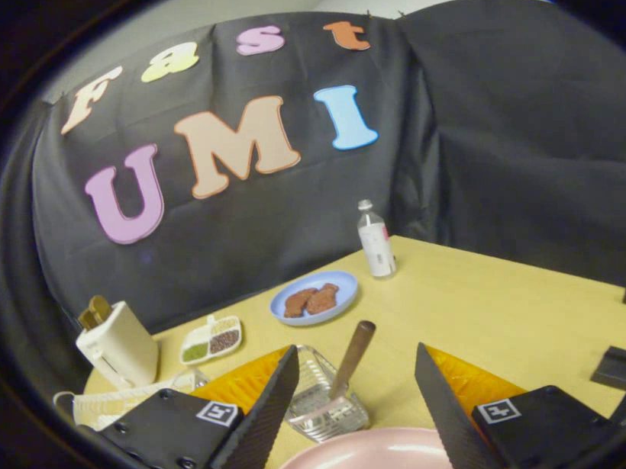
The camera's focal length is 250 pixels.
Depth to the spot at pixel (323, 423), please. Close to 6.8 inches.
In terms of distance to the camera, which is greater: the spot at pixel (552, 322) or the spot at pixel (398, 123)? It would be the spot at pixel (398, 123).
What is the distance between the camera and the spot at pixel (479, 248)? Looks like 37.2 inches.
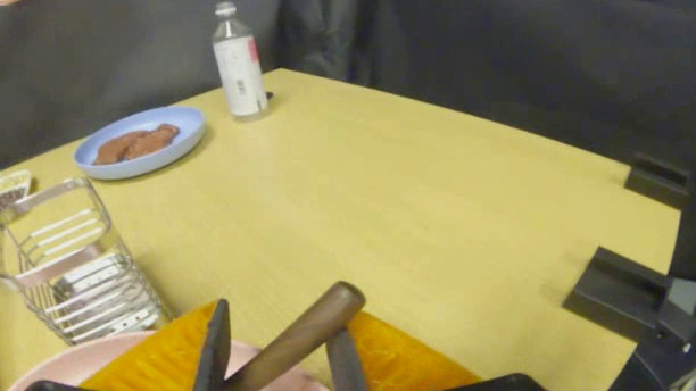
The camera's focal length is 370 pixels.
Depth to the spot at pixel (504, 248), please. Close to 10.4 inches.
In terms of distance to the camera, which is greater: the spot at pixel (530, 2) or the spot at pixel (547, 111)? It would be the spot at pixel (547, 111).
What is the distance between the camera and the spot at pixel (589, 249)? Looks like 9.7 inches.
